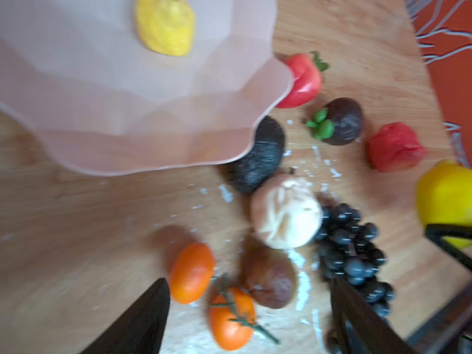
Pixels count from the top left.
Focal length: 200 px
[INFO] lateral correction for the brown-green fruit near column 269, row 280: right
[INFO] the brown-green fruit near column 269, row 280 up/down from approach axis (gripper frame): down: 6.5 centimeters
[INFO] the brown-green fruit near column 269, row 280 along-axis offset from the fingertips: 5.2 centimeters
